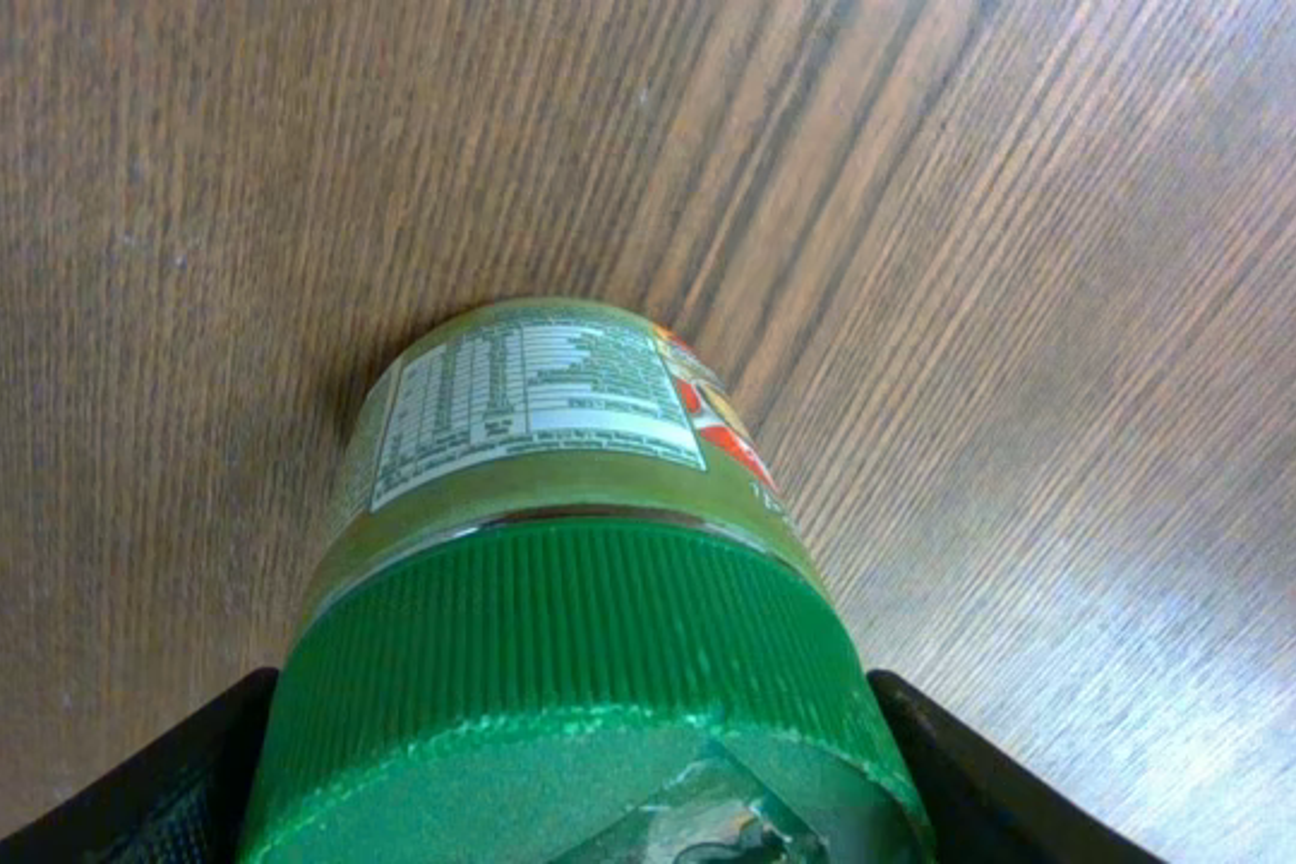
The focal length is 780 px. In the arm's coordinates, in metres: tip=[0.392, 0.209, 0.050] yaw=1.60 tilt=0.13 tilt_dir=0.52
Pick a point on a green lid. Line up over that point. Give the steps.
Green lid: at (574, 694)
Going straight down, the gripper lands at: (545, 457)
Offset right in the image ≈ 0.000 m
Offset up in the image ≈ 0.029 m, ignoring height (the point only appears below the landing spot because of the viewpoint)
Image right, in the arm's axes = (cos(yaw), sin(yaw)) = (cos(1.60), sin(1.60)) = (-0.029, 1.000)
Image up, in the arm's axes = (-sin(yaw), cos(yaw)) = (-1.000, -0.029)
Move = offset right × image right + offset up × image up = 0.000 × (-0.029, 1.000) + 0.029 × (-1.000, -0.029) = (-0.029, -0.001) m
Goal = tip + move = (0.392, 0.209) + (-0.029, -0.001) = (0.363, 0.208) m
Length of the move = √((-0.029)² + (-0.001)²) = 0.029 m
Lined up before the move (within 0.02 m)? 0.029 ≥ 0.02, so no
